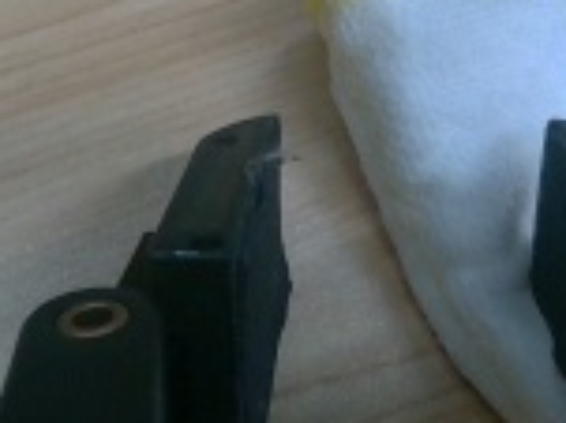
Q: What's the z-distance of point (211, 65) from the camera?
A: 4.9 inches.
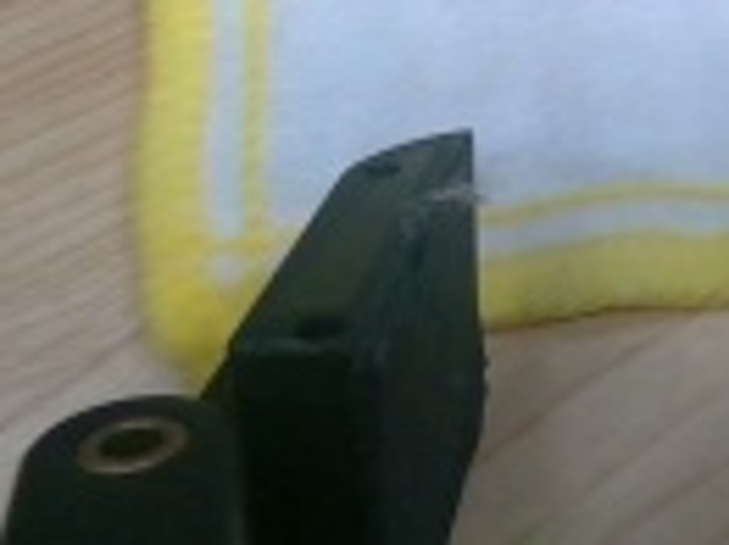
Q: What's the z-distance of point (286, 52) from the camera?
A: 5.1 inches.
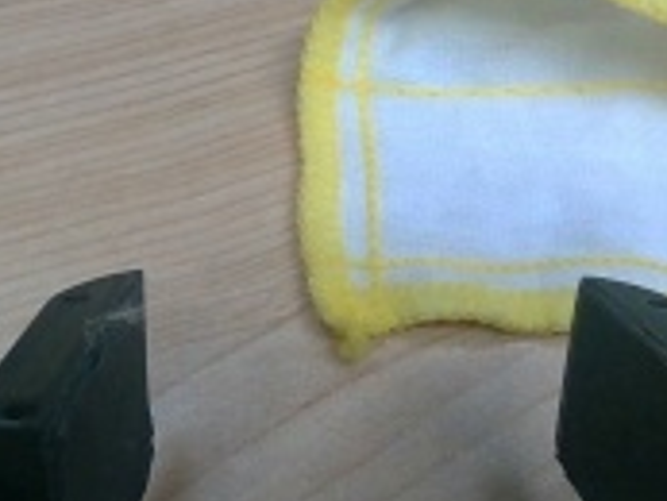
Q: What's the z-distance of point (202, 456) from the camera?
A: 4.4 inches.
